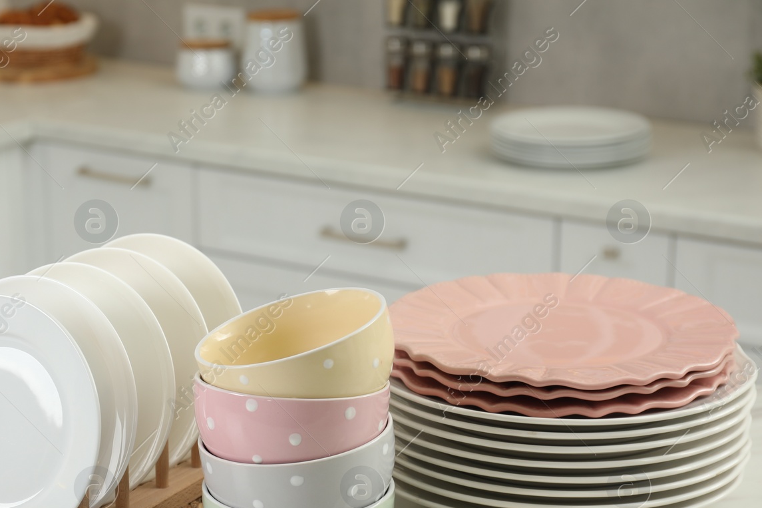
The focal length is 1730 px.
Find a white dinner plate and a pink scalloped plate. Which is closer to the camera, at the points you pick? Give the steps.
White dinner plate: pixel (568, 431), depth: about 124.0 cm
Pink scalloped plate: pixel (562, 328), depth: about 136.5 cm
Compare the depths: 124.0 < 136.5
Answer: white dinner plate
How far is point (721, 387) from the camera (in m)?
1.289
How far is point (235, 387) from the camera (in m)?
1.164
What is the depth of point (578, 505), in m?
1.255
